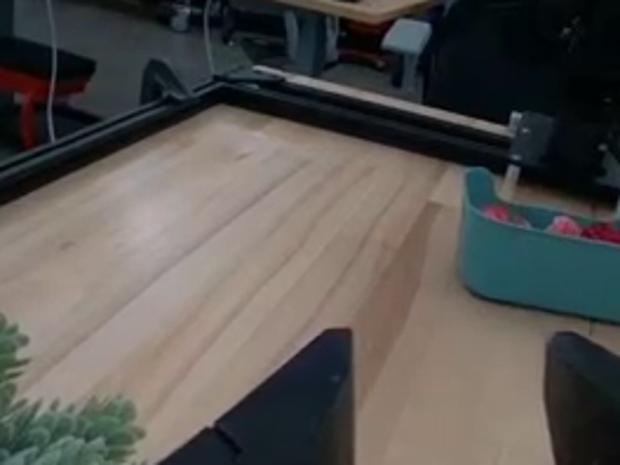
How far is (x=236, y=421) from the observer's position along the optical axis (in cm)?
7.7

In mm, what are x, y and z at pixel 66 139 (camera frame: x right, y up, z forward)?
(-188, 72, 612)

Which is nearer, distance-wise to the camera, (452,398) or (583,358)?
(583,358)

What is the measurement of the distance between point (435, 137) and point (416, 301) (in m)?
0.319

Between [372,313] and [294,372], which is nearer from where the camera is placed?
[294,372]

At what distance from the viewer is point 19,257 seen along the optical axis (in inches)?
18.31

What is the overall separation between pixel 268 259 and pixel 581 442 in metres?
0.421

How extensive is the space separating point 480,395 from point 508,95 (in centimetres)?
184.2

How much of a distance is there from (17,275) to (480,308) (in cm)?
27.8

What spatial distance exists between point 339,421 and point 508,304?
43.1cm

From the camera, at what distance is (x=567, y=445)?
0.307 feet

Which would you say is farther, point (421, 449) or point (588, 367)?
point (421, 449)

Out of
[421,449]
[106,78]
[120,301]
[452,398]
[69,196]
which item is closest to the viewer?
[421,449]

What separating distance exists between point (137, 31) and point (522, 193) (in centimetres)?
390.2

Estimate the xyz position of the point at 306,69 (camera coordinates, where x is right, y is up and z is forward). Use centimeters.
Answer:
(-0.6, 54.0, 253.5)

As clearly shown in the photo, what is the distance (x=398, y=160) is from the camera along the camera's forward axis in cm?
72.7

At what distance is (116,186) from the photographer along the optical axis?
1.902 ft

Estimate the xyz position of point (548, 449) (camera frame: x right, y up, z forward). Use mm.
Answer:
(117, -106, 361)

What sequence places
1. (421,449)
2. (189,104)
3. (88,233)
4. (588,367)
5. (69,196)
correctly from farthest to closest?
(189,104) > (69,196) > (88,233) > (421,449) > (588,367)

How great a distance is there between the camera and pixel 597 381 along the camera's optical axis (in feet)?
0.277

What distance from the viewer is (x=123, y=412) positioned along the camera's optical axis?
0.197 metres

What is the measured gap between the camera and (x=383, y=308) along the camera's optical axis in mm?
467

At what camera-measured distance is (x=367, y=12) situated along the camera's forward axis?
80.50 inches
